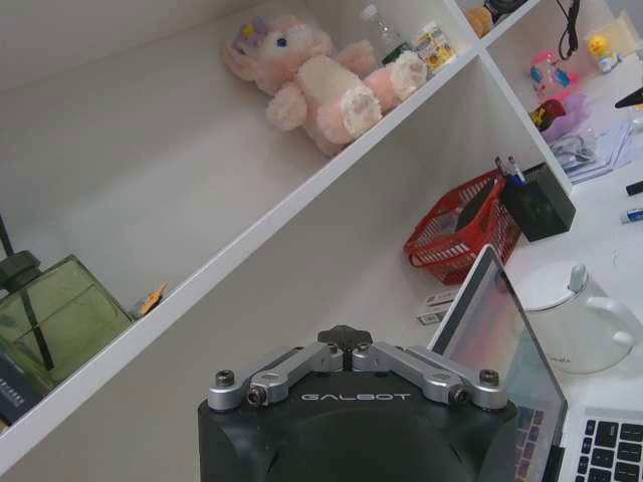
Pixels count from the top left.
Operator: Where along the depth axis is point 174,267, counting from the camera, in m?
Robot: 0.554 meters
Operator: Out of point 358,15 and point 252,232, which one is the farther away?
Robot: Point 358,15
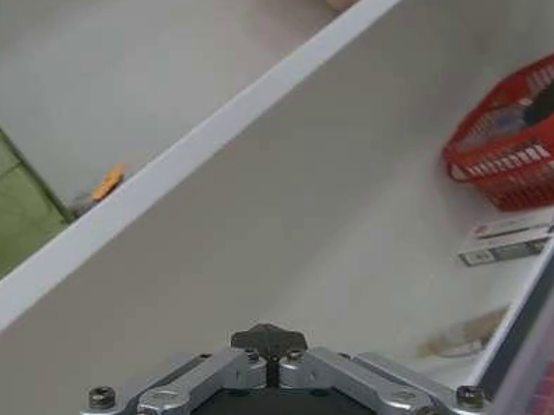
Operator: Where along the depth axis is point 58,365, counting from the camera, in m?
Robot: 0.457 meters
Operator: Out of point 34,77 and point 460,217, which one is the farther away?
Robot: Point 460,217
